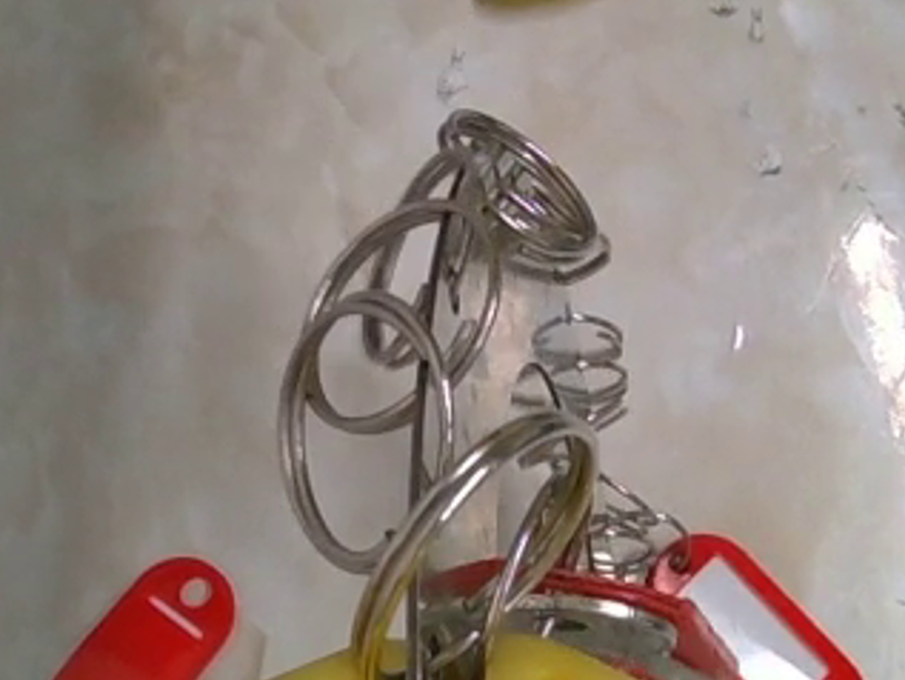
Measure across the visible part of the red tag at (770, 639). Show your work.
Actual size ~ 1.7 cm
Edge pixels: (736, 672), (801, 612)
Size in pixels = sqrt((801 - 736)**2 + (672 - 612)**2) = 88 px
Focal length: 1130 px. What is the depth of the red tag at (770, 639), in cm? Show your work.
Distance = focal length * actual size / size in pixels = 1130 * 1.7 / 88 = 21.8 cm
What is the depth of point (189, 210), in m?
0.26
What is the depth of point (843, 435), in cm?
23.5
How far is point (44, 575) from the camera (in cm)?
22.6
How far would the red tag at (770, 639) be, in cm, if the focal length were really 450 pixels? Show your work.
Distance = focal length * actual size / size in pixels = 450 * 1.7 / 88 = 8.7 cm
